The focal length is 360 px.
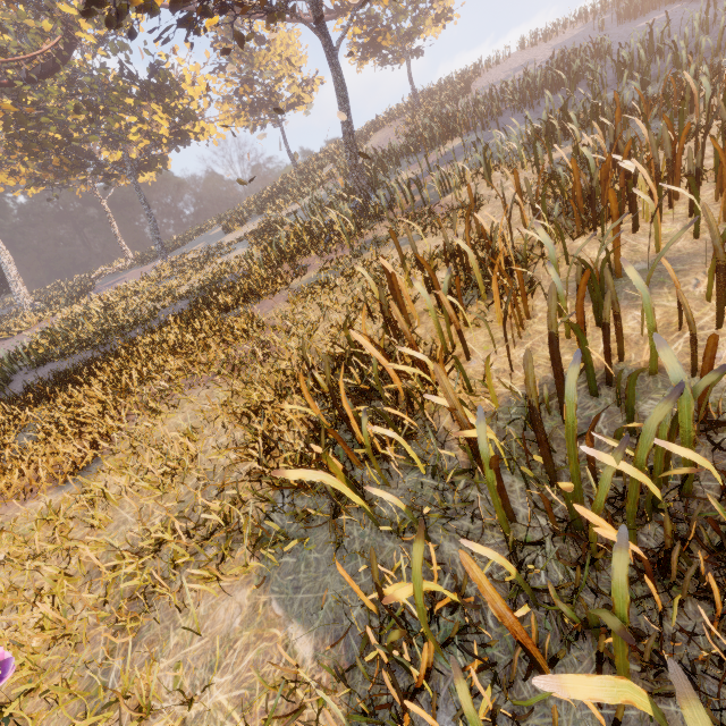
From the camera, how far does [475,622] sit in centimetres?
224

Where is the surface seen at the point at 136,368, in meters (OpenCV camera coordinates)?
(-5.20, 0.12, 8.34)

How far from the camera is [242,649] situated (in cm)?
279

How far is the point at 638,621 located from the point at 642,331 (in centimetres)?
256

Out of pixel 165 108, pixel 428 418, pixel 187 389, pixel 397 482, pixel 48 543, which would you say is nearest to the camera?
pixel 397 482

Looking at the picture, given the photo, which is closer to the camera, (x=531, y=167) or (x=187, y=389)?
(x=187, y=389)

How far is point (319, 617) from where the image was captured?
271cm

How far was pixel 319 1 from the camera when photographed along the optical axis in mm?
10383

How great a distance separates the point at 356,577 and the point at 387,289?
480 centimetres

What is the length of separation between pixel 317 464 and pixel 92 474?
195 inches

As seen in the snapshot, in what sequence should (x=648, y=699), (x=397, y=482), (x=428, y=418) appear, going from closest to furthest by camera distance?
(x=648, y=699)
(x=397, y=482)
(x=428, y=418)

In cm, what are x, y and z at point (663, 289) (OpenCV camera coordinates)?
(325, -79, 394)

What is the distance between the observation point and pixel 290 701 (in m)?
2.31

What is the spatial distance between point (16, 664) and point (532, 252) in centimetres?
765

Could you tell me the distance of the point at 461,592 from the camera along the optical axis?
2.17 metres

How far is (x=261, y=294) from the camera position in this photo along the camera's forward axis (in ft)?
32.9

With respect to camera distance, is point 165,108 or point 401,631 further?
point 165,108

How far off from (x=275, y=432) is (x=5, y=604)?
3.55 metres

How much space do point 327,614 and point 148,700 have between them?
156cm

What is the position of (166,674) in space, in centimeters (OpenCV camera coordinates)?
(-157, 248, 290)

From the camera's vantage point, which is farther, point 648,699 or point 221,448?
point 221,448

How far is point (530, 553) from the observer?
7.37 ft

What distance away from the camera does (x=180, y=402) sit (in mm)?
6715
